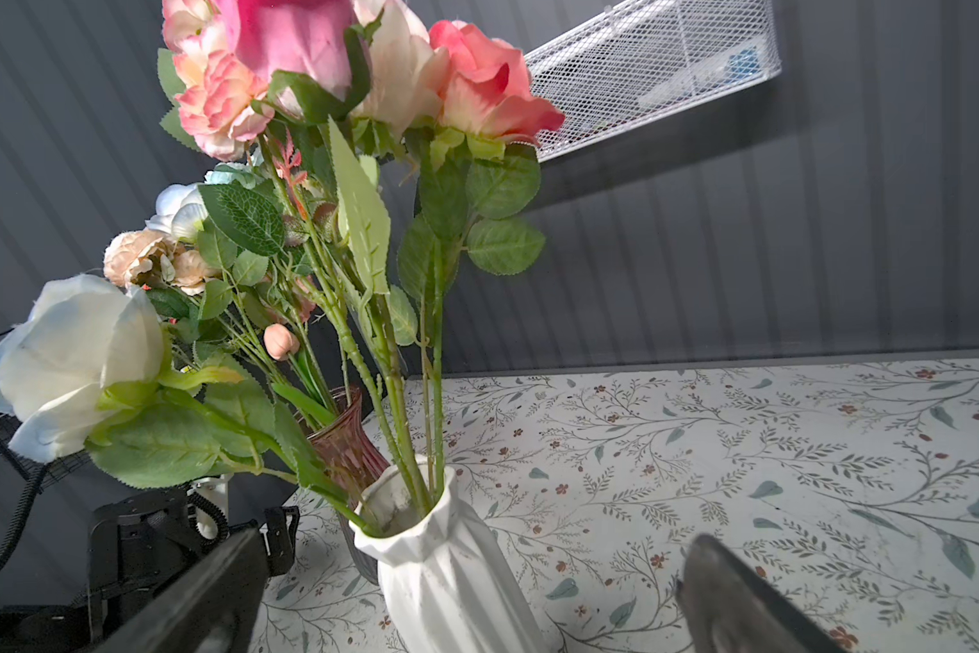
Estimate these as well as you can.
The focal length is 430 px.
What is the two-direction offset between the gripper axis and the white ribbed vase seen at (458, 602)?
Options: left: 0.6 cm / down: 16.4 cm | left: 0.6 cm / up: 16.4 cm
left: 0.6 cm / down: 16.4 cm
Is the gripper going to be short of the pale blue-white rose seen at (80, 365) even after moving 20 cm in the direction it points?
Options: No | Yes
No
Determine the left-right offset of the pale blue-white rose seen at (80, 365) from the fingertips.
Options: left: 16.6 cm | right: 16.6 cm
left: 16.6 cm
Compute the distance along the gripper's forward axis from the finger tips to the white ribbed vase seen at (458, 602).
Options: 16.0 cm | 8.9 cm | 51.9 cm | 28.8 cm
8.9 cm
